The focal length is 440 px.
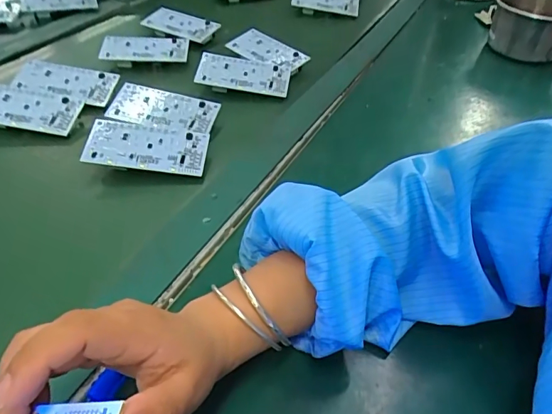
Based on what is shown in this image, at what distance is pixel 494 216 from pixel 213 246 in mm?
216

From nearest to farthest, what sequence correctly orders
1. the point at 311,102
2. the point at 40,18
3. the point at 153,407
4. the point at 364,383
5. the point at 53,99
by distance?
1. the point at 153,407
2. the point at 364,383
3. the point at 53,99
4. the point at 311,102
5. the point at 40,18

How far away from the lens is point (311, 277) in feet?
0.873

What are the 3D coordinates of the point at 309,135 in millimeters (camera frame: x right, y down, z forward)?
(38, -80, 494)

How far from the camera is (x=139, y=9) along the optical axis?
0.766m

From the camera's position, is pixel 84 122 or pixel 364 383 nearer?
pixel 364 383

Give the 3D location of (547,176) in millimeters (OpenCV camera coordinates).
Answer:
(156, -18, 249)

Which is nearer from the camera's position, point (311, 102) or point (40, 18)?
point (311, 102)

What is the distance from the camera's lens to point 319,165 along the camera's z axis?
19.03 inches

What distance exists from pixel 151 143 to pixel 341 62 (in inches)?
12.74

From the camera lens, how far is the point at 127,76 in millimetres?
595

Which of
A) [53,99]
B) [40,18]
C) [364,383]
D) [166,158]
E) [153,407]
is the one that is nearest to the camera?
[153,407]

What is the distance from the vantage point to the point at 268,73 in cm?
55.2

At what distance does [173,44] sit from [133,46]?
5.5 cm

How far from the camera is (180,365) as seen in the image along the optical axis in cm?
21.0

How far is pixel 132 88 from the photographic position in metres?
0.502

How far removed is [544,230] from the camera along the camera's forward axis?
0.818 ft

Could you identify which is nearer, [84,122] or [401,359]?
[401,359]

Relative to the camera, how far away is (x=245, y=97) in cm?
53.8

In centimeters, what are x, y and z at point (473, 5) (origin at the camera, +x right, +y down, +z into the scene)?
(36.9, -37.7, 81.6)

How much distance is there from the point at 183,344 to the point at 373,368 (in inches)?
5.70

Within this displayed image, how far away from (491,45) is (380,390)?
59.6cm

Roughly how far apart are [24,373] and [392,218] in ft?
0.752
